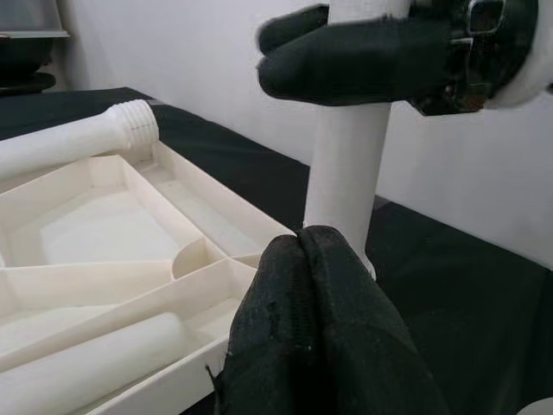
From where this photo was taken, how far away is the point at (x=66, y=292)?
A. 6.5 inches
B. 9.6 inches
B
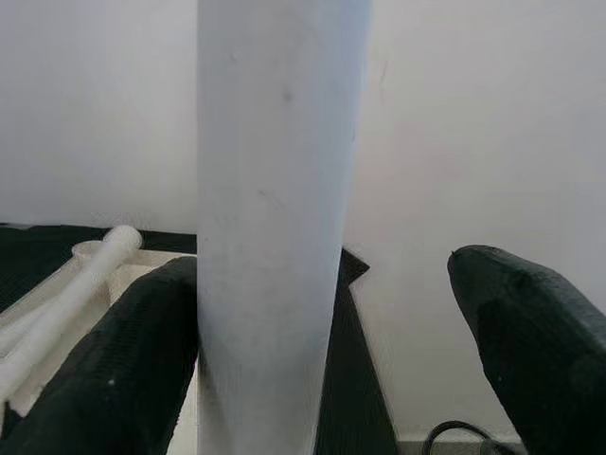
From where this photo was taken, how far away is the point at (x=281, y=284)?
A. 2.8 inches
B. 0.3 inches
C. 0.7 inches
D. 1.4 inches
A
